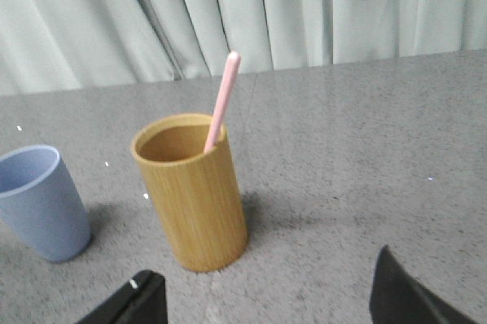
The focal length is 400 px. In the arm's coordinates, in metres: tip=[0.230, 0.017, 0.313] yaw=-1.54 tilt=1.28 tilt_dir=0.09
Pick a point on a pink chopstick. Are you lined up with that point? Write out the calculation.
Pink chopstick: pixel (234, 57)
Going straight down, the gripper lands: below the image
Gap right in the image: about -0.017 m
Gap up in the image: about 0.184 m
Image right, in the arm's axes = (cos(yaw), sin(yaw)) = (cos(-1.54), sin(-1.54)) = (0.031, -1.000)
Image up, in the arm's axes = (-sin(yaw), cos(yaw)) = (1.000, 0.031)
Move = gap right * image right + gap up * image up = -0.017 * (0.031, -1.000) + 0.184 * (1.000, 0.031) = (0.183, 0.023) m
Target = tip + move = (0.230, 0.017) + (0.183, 0.023) = (0.413, 0.040) m
Length of the move = sqrt(0.183^2 + 0.023^2) = 0.184 m
Lined up (within 0.02 m)? 0.184 >= 0.02, so no
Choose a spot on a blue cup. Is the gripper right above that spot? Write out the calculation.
Blue cup: pixel (42, 207)
Going straight down, the gripper lands: below the image
Gap right in the image: about -0.232 m
Gap up in the image: about 0.215 m
Image right, in the arm's axes = (cos(yaw), sin(yaw)) = (cos(-1.54), sin(-1.54)) = (0.031, -1.000)
Image up, in the arm's axes = (-sin(yaw), cos(yaw)) = (1.000, 0.031)
Move = gap right * image right + gap up * image up = -0.232 * (0.031, -1.000) + 0.215 * (1.000, 0.031) = (0.208, 0.239) m
Target = tip + move = (0.230, 0.017) + (0.208, 0.239) = (0.438, 0.256) m
Length of the move = sqrt(0.208^2 + 0.239^2) = 0.317 m
Lined up (within 0.02 m)? 0.317 >= 0.02, so no
